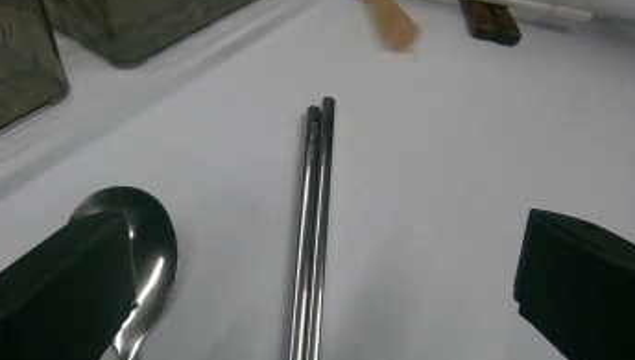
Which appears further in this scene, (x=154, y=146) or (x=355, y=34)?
(x=355, y=34)

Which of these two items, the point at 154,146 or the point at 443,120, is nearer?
the point at 154,146

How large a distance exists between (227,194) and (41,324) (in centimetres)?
11.2

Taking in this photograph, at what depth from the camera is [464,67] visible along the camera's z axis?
0.277 m

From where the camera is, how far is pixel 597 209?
0.687 ft

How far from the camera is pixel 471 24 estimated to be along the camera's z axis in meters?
0.311

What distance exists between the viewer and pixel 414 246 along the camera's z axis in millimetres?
171

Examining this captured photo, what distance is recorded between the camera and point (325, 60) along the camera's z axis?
249 millimetres

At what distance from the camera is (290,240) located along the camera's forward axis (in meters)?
0.160

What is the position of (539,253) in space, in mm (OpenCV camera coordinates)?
(40, 13, 75)

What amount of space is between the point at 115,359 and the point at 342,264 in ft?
0.280

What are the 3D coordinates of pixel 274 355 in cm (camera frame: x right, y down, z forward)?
(-1.4, 5.8, 12.9)

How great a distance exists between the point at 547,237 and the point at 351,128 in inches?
5.73

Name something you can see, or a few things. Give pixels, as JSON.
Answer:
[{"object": "metal spoon", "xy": [139, 259]}]

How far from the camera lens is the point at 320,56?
0.251 metres

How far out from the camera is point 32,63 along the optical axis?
162 mm

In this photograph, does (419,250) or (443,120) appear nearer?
(419,250)

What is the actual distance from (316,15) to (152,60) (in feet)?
0.402
